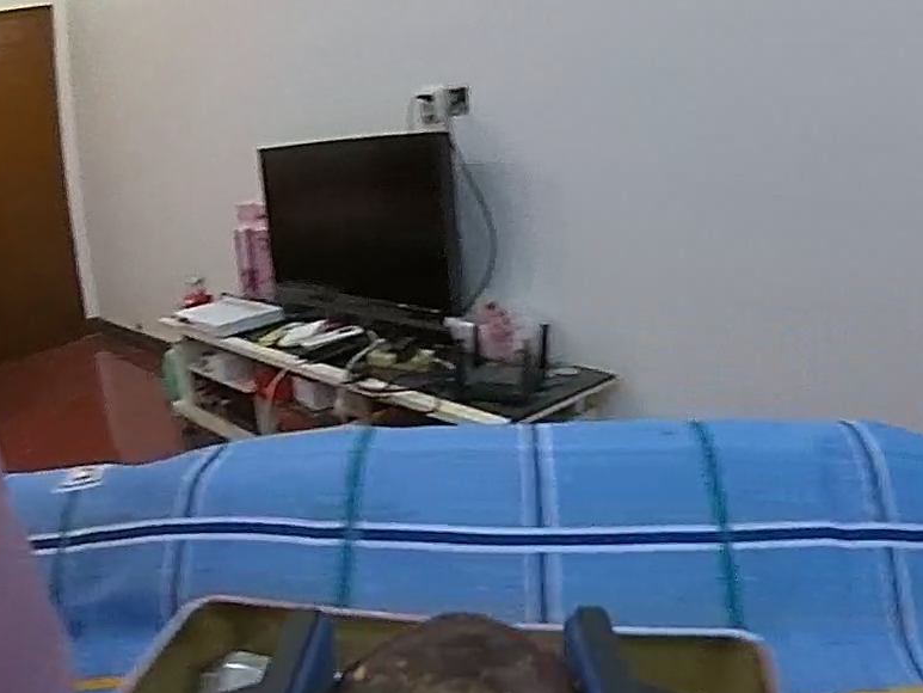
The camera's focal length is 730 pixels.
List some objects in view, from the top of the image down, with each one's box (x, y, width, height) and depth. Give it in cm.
1. black television: [259, 131, 204, 184], 182.3 cm
2. pink bottle: [234, 201, 39, 99], 228.7 cm
3. tv stand: [150, 314, 467, 126], 220.8 cm

